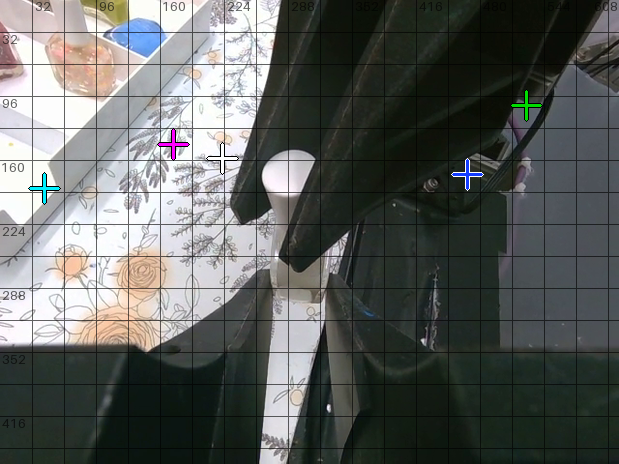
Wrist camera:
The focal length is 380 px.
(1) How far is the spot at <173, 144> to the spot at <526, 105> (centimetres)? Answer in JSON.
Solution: {"value_cm": 39}
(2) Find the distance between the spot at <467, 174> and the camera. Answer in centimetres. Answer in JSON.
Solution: {"value_cm": 34}
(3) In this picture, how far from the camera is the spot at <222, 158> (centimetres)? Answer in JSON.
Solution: {"value_cm": 28}
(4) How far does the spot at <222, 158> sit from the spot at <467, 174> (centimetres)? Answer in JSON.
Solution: {"value_cm": 22}
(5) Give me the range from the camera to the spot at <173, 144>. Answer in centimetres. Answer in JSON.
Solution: {"value_cm": 27}
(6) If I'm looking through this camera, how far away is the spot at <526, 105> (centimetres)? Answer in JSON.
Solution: {"value_cm": 42}
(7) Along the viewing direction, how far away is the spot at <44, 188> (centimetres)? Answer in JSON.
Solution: {"value_cm": 23}
